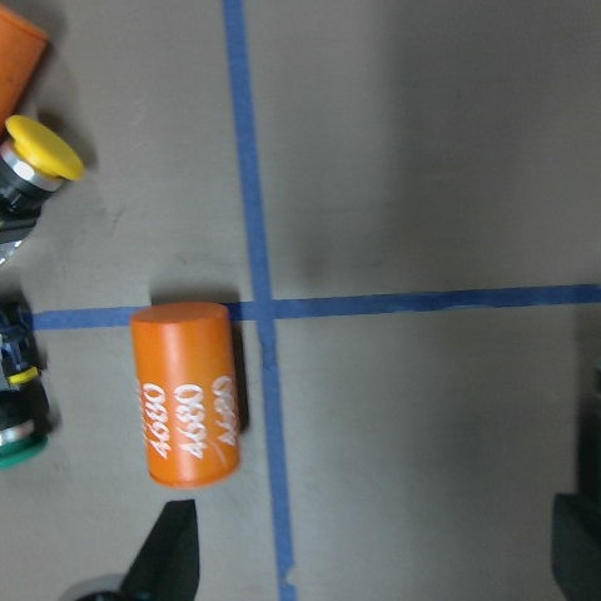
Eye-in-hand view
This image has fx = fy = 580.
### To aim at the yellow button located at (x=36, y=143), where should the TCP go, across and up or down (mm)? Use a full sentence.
For a straight-on approach to the yellow button located at (x=36, y=143), shift the end effector 143 mm to the left and 117 mm up.

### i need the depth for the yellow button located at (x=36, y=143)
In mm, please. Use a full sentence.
In camera coordinates, the yellow button located at (x=36, y=143) has a depth of 261 mm.

